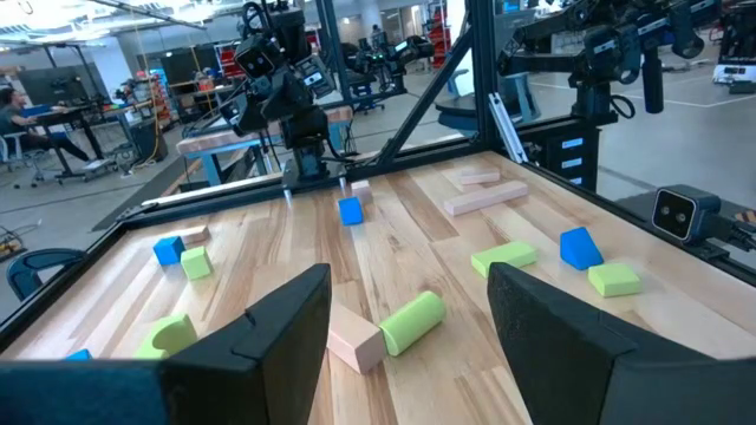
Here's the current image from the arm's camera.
is the light green cube at column 515, row 253 on the left or right of the robot's hand in this shot? Answer: Right.
Along the camera's axes, how far is it from the green cylinder at column 418, row 316 to the light green cube at column 515, row 253 in each of left/right, up/down and forward/back? Answer: Right by 10.9 cm, up by 4.6 cm, forward by 7.7 cm.
